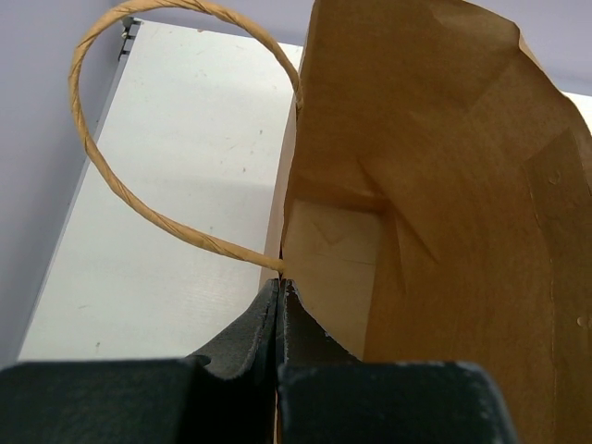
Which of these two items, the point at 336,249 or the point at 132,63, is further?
the point at 132,63

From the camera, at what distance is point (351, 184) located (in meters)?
0.404

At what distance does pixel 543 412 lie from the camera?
187mm

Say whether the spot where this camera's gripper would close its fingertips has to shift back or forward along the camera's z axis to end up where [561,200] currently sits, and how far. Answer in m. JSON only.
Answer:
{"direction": "forward", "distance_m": 0.057}

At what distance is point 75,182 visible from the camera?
1.546 ft

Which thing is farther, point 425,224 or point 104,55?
point 104,55

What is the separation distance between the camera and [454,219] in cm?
29.4

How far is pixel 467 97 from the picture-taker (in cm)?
24.4

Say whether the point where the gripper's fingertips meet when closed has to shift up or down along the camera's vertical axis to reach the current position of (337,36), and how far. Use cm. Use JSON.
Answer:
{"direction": "up", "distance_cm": 14.2}

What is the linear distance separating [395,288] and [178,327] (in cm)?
25.2

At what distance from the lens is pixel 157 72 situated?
0.522m

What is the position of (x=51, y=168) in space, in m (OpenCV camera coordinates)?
(-0.311, -0.070, 0.442)

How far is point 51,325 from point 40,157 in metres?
0.196

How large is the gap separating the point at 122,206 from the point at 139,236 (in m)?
0.047

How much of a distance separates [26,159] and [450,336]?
47.1 centimetres

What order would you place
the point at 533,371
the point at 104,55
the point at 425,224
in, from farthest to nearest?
1. the point at 104,55
2. the point at 425,224
3. the point at 533,371

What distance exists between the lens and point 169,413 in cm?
3.0

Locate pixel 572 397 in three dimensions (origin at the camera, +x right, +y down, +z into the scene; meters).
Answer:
(0.134, 0.085, 0.177)

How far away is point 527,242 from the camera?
0.229 metres

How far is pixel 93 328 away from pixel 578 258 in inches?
18.09

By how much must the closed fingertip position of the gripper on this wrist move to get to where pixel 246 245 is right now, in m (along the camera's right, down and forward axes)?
(-0.062, 0.001, 0.306)

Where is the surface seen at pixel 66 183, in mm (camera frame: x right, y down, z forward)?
(-306, -54, 463)

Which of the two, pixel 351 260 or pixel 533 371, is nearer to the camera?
pixel 533 371

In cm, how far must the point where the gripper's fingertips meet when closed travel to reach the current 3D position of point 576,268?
16.3

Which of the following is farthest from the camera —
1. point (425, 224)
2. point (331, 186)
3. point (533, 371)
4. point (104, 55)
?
point (104, 55)

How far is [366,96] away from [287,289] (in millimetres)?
195

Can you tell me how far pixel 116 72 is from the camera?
0.526 metres
